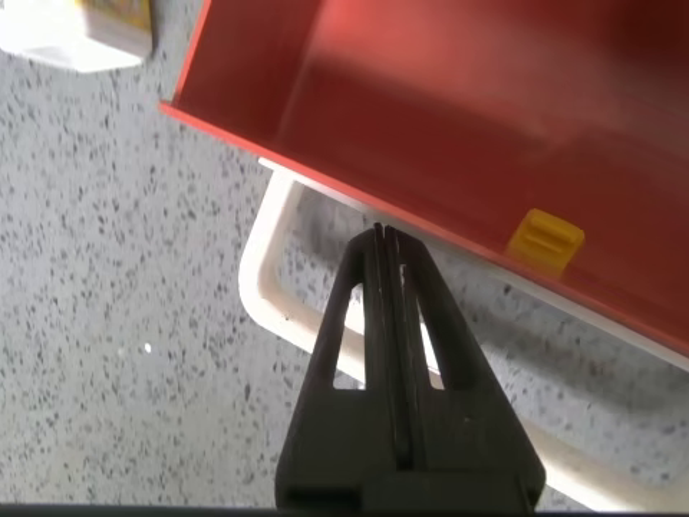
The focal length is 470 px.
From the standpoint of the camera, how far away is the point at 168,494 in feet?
0.743

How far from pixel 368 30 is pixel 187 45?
81 millimetres

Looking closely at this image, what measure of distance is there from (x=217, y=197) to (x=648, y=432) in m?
0.183

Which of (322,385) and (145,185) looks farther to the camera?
(145,185)

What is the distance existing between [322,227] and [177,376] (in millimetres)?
100

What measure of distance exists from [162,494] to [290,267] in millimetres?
137

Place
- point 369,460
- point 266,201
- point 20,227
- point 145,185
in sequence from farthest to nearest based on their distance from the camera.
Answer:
1. point 20,227
2. point 145,185
3. point 266,201
4. point 369,460

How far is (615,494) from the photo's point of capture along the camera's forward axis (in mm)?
129

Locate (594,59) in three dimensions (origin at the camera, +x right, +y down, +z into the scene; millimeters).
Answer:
(69, -55, 128)

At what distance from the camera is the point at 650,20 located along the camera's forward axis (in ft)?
0.416

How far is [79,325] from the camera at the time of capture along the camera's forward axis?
0.225 meters

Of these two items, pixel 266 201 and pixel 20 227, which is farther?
pixel 20 227

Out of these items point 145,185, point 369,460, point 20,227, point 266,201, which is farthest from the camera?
point 20,227

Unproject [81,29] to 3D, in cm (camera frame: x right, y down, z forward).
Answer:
(-8.8, -7.7, 15.6)

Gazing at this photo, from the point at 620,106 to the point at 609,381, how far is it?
93 millimetres

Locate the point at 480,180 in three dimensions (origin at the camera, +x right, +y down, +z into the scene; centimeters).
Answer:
(4.0, -2.3, 13.9)

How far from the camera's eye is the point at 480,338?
172mm

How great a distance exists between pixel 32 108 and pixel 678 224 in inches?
10.09

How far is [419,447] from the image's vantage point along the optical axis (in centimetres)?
6.8

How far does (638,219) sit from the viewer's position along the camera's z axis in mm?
129

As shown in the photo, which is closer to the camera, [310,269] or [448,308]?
[448,308]

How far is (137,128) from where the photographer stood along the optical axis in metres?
0.198

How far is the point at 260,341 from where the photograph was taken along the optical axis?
198mm
